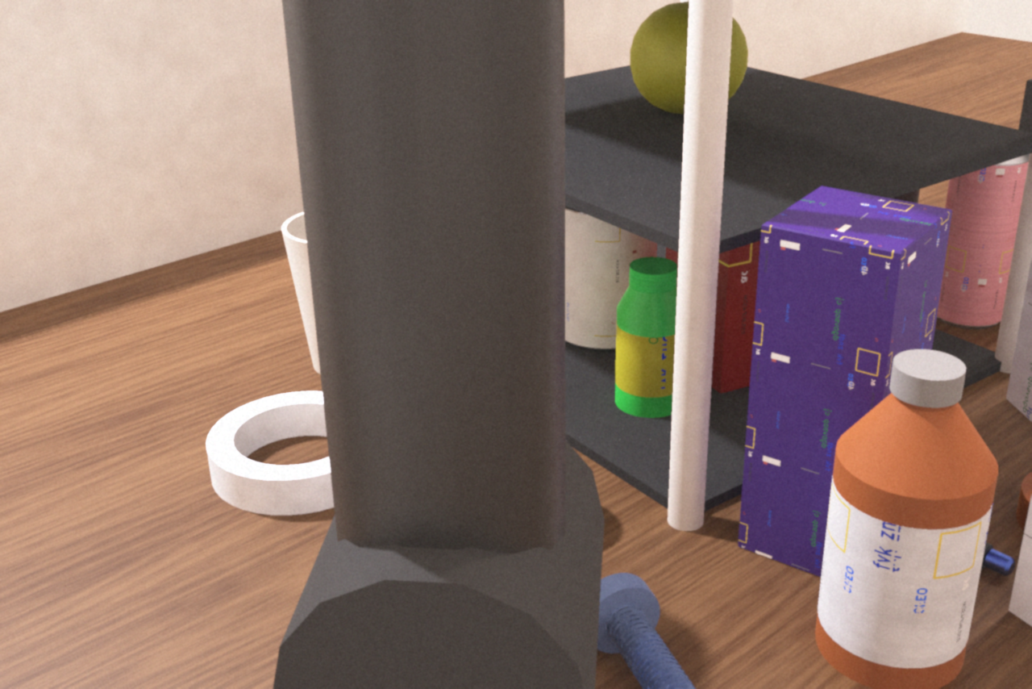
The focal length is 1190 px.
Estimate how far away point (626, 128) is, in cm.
80.5
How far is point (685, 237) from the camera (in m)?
0.60
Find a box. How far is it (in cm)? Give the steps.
Pixel: (828, 350)
Opposite edges: (805, 570), (860, 193)
Apparent size = sqrt((860 - 805)^2 + (570 - 193)^2) = 381 px
Real size: about 19.9 cm
Depth = focal length * real size / apparent size = 1190 * 19.9 / 381 = 62.2 cm
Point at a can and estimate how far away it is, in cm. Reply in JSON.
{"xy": [980, 244], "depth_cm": 86.3}
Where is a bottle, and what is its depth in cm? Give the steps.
Pixel: (647, 339)
Opposite edges: (642, 416), (648, 256)
Apparent size = sqrt((648 - 642)^2 + (416 - 256)^2) = 160 px
Real size: about 10.3 cm
Depth = focal length * real size / apparent size = 1190 * 10.3 / 160 = 76.6 cm
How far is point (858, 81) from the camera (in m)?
1.59
